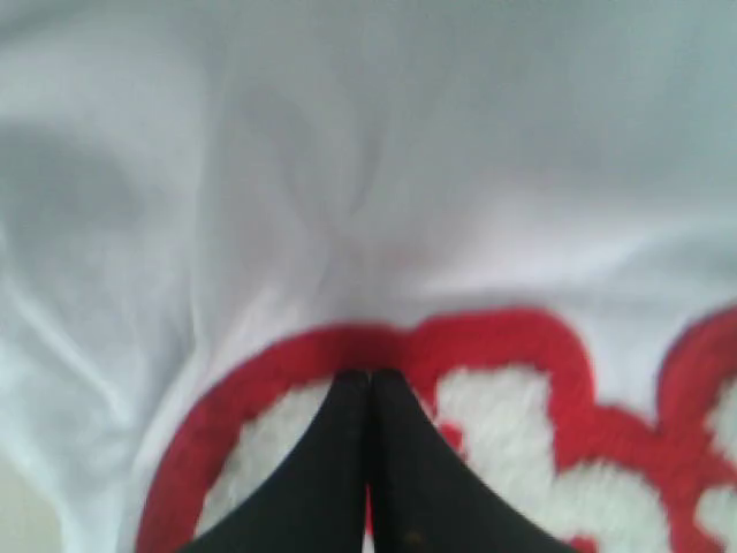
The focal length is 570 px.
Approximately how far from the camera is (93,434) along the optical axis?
0.14 metres

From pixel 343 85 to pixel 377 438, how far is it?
76 mm

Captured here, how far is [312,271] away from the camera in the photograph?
133 millimetres

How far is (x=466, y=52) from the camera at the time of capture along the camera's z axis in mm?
127

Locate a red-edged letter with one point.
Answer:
(507, 437)

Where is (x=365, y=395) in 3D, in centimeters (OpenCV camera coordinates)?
(0.0, 2.6, 10.3)

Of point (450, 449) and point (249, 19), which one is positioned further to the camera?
point (249, 19)

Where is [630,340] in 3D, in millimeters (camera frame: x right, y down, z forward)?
(61, 20, 133)

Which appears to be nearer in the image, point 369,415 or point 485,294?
point 369,415

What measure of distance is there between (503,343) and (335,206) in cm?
5.1

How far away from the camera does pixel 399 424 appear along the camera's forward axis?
92 mm

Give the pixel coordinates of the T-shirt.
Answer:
[381, 173]

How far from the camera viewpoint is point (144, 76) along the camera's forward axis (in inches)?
4.99

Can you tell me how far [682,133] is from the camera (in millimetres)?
127

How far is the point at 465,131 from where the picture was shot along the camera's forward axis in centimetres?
12.9

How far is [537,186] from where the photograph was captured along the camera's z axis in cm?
12.9

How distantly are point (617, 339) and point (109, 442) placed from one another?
0.12 metres

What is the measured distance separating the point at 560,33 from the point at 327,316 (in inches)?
3.23

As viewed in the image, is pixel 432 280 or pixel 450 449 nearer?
pixel 450 449
